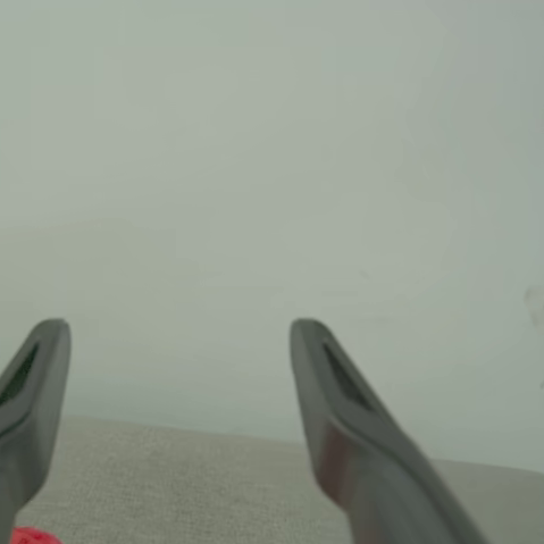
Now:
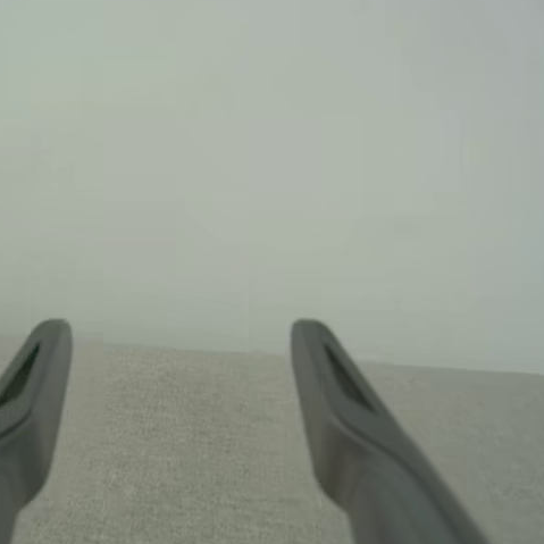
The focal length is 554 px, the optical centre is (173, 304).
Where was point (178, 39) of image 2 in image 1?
[177, 148]
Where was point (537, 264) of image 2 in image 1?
[497, 360]
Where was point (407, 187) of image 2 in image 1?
[378, 287]
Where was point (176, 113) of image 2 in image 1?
[172, 210]
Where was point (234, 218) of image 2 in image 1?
[221, 306]
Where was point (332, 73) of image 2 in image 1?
[312, 184]
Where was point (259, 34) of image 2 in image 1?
[248, 148]
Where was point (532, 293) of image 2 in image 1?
[493, 387]
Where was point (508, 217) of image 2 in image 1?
[469, 317]
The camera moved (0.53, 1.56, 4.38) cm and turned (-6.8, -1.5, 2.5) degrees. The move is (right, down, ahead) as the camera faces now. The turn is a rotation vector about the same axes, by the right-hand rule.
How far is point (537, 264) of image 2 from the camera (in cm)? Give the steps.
Match in image 1: (497, 360)
Lens distortion: too large to triangulate
Estimated depth: about 55.3 cm
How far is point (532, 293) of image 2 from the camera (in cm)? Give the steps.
Match in image 1: (493, 387)
Lens distortion: small
With the camera's turn undone = (493, 387) rotated by (6.8, 1.5, -2.5) degrees = (511, 307)
Parallax in x = 511 - 532 = -21 px
Pixels from centre = 511 - 173 = 338 px
Depth = (focal length * move right - pixels from centre * move ahead) / parallax = (554 * 0.53 - 338 * 4.38) / (-21) = (293.62 - 1480.44) / (-21) = -1186.82 / (-21) = 56.5 cm
